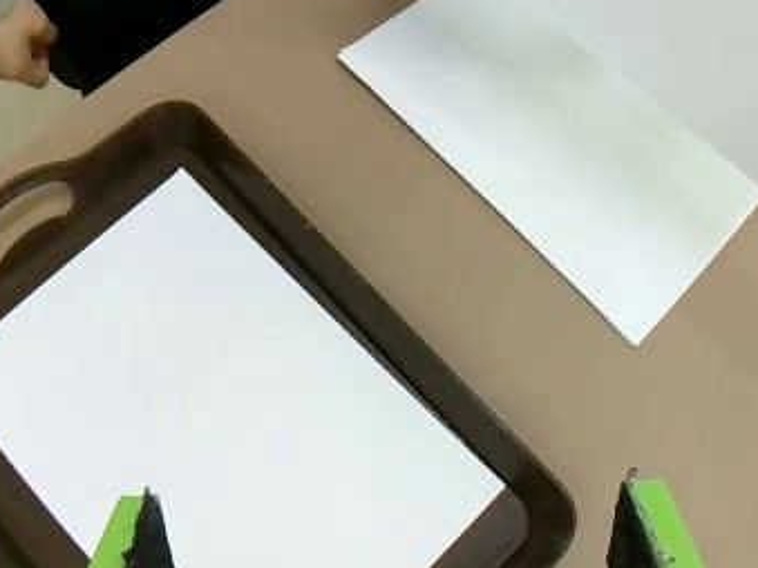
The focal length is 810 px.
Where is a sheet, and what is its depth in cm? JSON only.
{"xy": [627, 204], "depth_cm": 55.8}
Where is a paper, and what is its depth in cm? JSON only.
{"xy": [171, 363], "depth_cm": 48.9}
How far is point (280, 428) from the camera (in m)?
0.480
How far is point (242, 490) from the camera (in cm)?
46.4
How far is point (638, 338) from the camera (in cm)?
52.3
